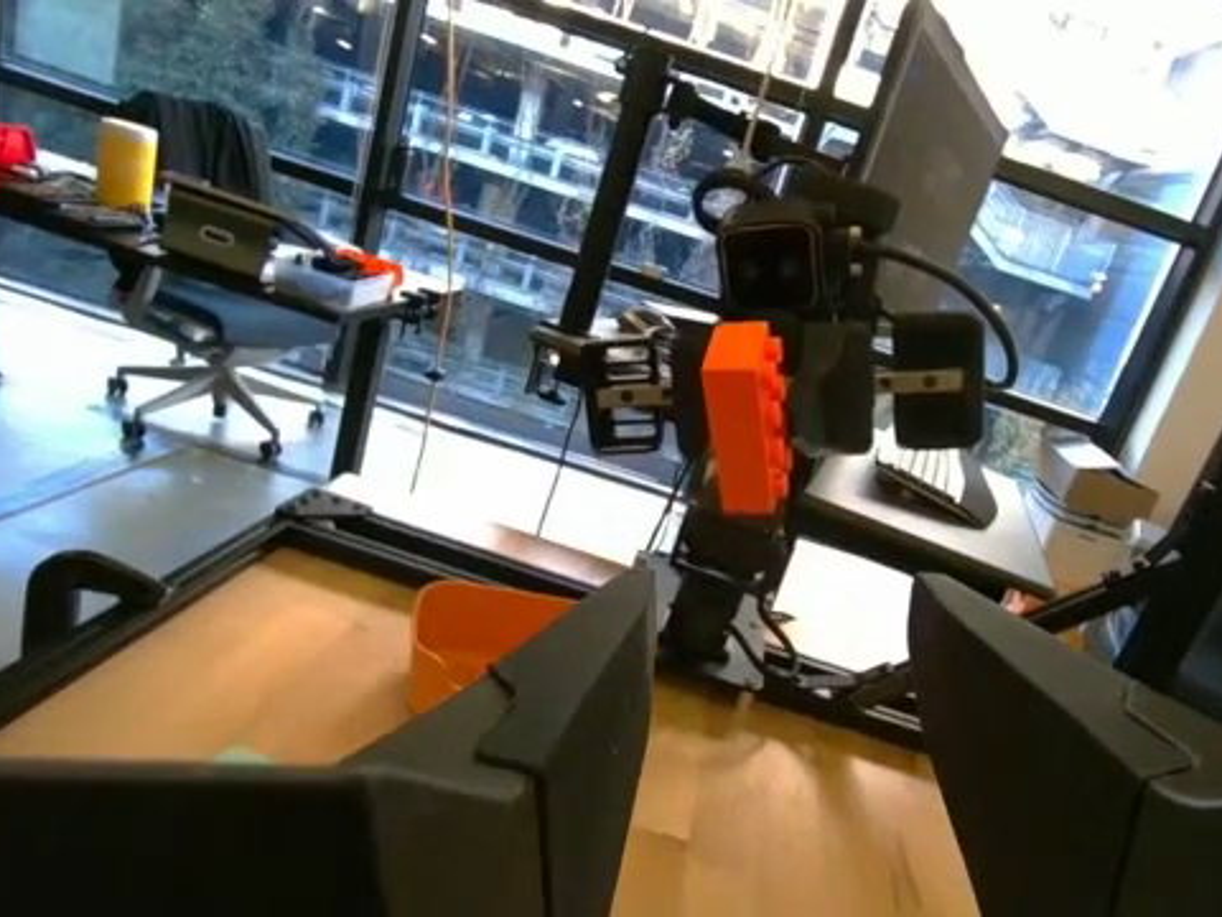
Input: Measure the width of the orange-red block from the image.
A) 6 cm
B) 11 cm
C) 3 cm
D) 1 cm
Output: C) 3 cm
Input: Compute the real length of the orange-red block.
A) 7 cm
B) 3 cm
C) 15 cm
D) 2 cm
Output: A) 7 cm
